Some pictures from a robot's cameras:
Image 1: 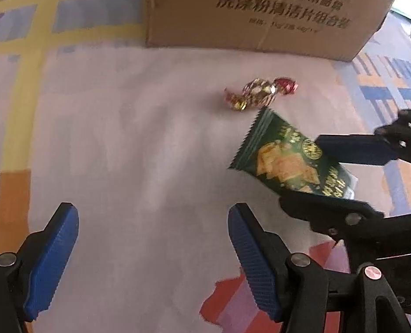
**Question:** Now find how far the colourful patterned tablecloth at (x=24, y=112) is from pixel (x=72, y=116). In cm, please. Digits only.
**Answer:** 4.0

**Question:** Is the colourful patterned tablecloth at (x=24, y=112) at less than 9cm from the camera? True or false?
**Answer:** False.

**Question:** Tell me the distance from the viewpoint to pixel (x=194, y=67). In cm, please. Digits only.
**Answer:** 20.7

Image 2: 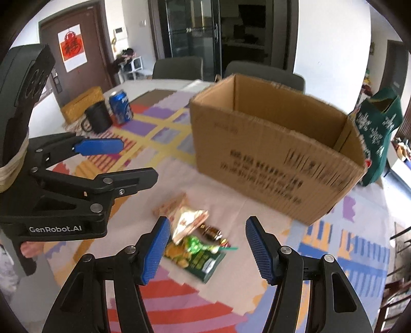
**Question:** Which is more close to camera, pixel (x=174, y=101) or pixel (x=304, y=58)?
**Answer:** pixel (x=174, y=101)

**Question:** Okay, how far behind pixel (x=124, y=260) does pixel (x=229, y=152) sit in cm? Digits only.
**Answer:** 14.6

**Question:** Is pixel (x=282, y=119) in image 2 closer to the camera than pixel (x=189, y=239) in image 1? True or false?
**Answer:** False.

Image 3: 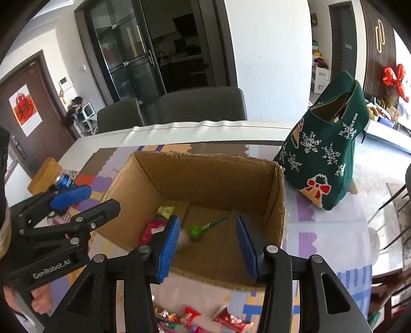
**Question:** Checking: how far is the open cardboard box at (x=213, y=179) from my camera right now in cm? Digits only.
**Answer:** 24.0

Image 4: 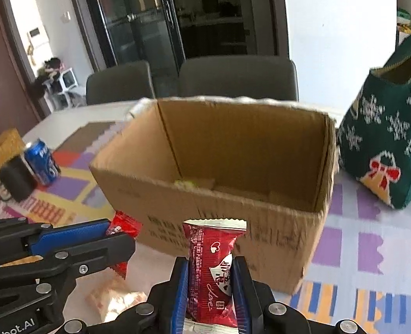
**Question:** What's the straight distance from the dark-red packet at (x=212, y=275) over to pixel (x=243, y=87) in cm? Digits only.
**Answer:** 64.9

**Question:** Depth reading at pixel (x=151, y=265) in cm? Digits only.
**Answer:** 29.5

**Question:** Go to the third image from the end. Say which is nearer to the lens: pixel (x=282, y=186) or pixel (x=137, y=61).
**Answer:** pixel (x=282, y=186)

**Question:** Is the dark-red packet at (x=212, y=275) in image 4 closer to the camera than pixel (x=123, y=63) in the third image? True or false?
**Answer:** True.

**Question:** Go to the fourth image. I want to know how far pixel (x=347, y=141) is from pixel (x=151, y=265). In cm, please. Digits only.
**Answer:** 33.8

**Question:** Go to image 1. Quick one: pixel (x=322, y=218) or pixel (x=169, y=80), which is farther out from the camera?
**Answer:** pixel (x=169, y=80)

